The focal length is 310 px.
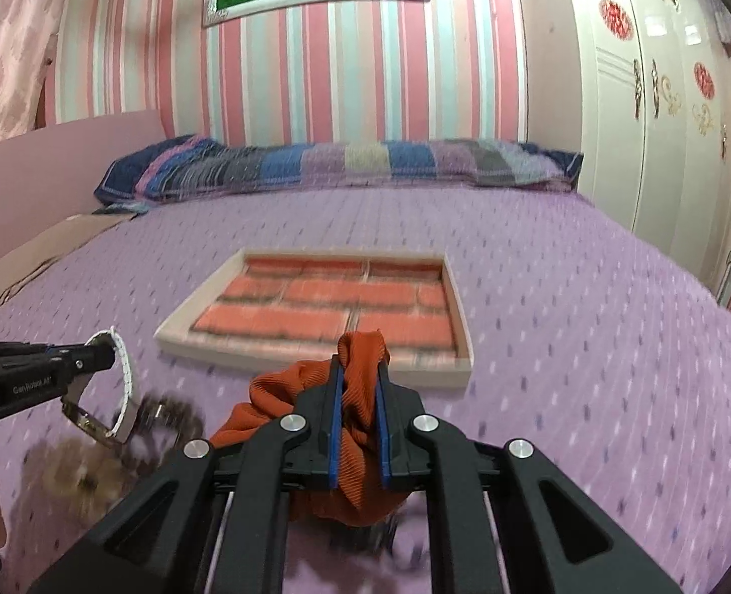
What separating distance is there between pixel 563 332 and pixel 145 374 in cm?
49.7

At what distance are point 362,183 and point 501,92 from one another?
1118 mm

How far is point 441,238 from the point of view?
23.50 inches

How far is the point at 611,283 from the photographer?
42.0cm

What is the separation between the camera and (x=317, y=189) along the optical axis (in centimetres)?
104.9

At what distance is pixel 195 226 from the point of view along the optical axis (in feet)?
2.517

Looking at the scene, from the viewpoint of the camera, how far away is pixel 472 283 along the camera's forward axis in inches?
17.39

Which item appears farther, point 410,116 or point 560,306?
point 410,116

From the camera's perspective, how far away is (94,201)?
103.3cm

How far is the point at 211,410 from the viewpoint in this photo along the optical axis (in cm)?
24.7

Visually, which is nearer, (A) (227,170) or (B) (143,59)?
(A) (227,170)

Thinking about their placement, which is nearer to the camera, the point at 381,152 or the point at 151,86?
the point at 381,152

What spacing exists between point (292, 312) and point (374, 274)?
14.7 centimetres

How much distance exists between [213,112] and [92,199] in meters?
0.910

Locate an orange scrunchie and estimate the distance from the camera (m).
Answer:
(359, 419), 0.094 m

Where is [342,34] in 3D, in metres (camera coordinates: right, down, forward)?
(-0.107, -1.433, 1.248)

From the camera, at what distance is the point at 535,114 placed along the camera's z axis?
129.1cm

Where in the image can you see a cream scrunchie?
(82, 470)

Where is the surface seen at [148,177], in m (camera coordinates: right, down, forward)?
(-1.027, -0.564, 1.133)
